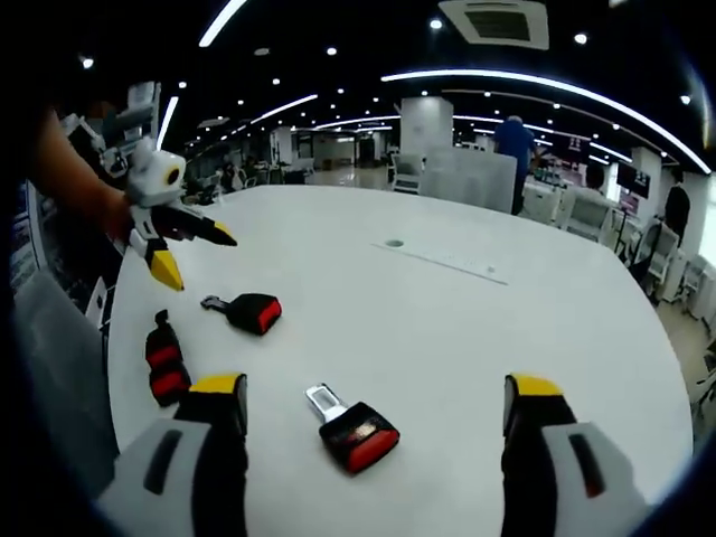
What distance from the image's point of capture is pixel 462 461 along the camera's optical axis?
134 mm

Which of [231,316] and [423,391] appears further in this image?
[231,316]

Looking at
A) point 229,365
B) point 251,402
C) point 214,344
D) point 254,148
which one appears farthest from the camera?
point 254,148

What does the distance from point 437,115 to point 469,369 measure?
525.4cm

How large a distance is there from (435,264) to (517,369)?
0.261m

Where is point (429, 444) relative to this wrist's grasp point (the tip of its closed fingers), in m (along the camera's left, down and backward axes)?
(-0.048, 0.079, -0.027)

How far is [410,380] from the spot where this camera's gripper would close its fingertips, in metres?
0.107

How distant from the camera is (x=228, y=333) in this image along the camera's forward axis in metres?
0.265

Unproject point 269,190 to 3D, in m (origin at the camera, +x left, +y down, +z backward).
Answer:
(0.624, -0.537, -1.363)

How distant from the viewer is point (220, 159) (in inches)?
197.96

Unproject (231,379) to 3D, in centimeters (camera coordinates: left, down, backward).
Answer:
(6.1, 4.7, -8.6)

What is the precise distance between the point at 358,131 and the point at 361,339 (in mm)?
6542

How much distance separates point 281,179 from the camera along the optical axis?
5067mm

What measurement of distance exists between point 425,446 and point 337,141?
6.673m

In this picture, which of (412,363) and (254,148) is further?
(254,148)

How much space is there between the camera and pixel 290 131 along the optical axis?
17.474 feet

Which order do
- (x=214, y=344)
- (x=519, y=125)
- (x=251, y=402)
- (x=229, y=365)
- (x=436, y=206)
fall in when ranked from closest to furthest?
1. (x=251, y=402)
2. (x=229, y=365)
3. (x=214, y=344)
4. (x=436, y=206)
5. (x=519, y=125)

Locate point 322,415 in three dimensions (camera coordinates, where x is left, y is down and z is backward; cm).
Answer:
(3.7, 12.2, -17.5)

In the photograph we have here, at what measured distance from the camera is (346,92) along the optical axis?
13.839ft

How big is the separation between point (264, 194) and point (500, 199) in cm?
126.4

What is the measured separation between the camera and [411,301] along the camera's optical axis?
13.15 inches

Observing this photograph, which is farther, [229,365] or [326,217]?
[326,217]

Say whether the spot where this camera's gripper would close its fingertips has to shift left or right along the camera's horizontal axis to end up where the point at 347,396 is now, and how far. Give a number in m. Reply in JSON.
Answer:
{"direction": "left", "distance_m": 0.021}

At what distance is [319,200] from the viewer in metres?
0.958

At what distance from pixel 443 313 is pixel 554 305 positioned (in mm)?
218

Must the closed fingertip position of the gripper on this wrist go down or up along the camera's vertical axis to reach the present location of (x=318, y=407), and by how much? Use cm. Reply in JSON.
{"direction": "down", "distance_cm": 5.5}

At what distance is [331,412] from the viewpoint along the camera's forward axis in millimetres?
175
